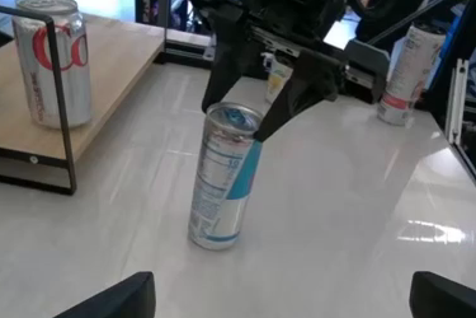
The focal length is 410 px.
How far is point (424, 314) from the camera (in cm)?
10.0
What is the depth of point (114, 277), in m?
0.374
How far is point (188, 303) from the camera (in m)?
0.369
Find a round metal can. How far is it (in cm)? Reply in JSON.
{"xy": [230, 149], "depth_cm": 34.8}
